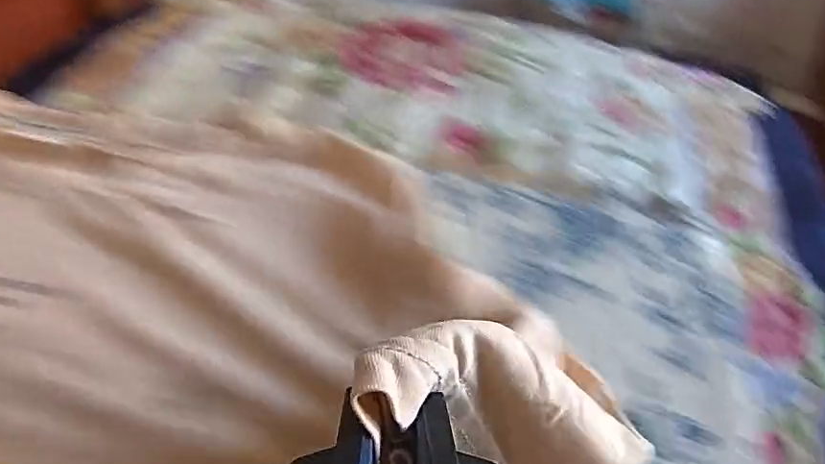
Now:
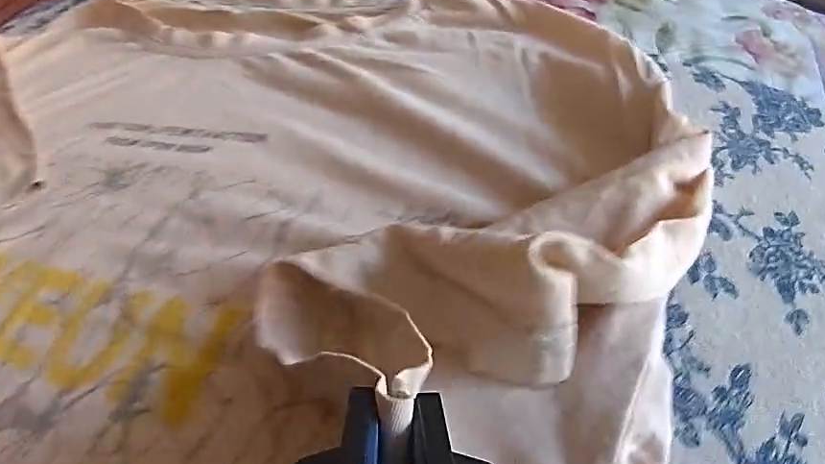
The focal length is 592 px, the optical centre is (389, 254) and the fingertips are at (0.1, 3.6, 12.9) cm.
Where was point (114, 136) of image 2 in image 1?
out of view
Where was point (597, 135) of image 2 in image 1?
[377, 283]
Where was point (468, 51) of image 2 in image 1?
[263, 194]
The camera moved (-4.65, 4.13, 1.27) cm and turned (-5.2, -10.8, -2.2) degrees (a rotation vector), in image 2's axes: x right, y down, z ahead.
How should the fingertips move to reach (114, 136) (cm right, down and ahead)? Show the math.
Match in image 1: out of view, so can't triangulate
Depth: about 27.3 cm
Right of the camera: about -14.0 cm
Down from the camera: about -6.0 cm
Offset = (right, down, depth) - fingertips = (-14.0, -6.0, 27.3) - (0.1, 3.6, 12.9) = (-14.1, -9.6, 14.4) cm
Between the fingers? no
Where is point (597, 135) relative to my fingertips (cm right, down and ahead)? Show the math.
Match in image 1: (377, 283)
Lens distortion: too large to triangulate
Depth: about 22.9 cm
Right of the camera: about 8.5 cm
Down from the camera: about -4.9 cm
Offset = (right, down, depth) - fingertips = (8.5, -4.9, 22.9) - (0.1, 3.6, 12.9) = (8.4, -8.5, 10.0) cm
Between the fingers? no
